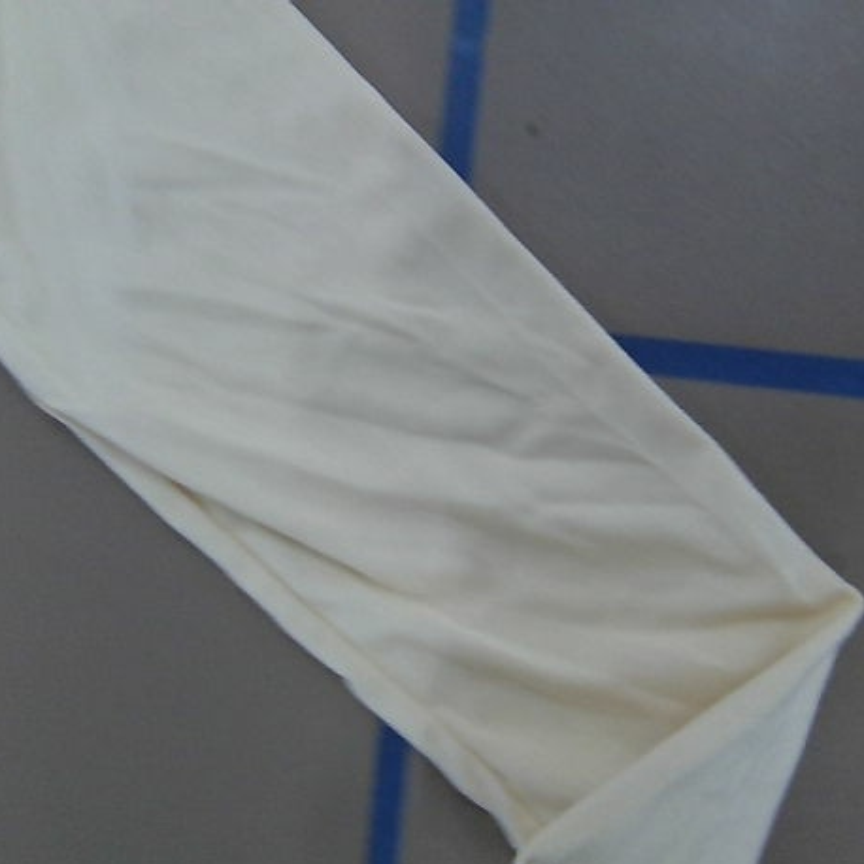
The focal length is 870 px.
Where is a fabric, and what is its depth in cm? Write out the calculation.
Location: (210, 253)
Edges: (198, 545), (503, 228)
Size in the image = √((503 − 198)² + (545 − 228)²) = 440 px
Physical size ≈ 13.0 cm
Depth = focal length × physical size / size in the image = 870 × 13.0 / 440 = 25.7 cm
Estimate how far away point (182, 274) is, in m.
0.26
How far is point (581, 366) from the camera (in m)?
0.24
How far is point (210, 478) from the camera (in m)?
0.26
